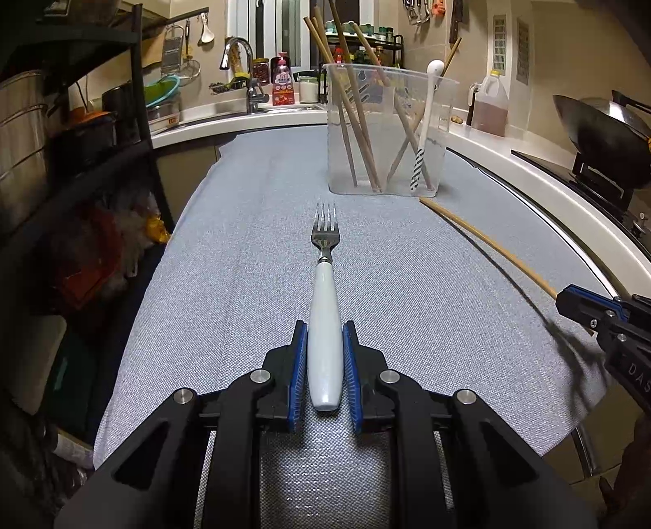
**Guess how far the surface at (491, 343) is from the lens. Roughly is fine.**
That's 0.13 meters.

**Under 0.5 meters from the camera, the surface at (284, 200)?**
Yep.

